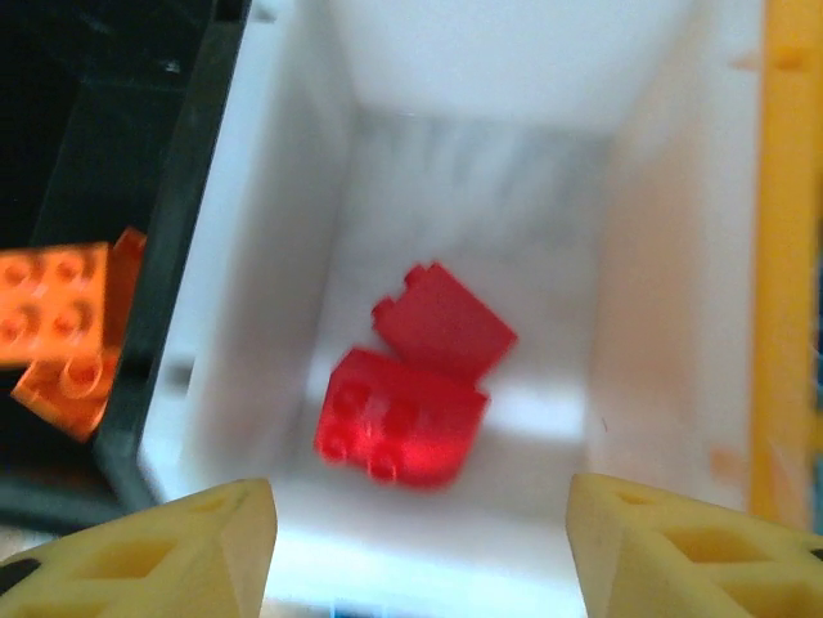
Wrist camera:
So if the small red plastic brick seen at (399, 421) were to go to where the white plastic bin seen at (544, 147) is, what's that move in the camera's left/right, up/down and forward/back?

Right: 5.4 cm, up: 9.5 cm, forward: 4.7 cm.

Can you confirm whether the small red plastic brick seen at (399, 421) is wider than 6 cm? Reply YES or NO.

NO.

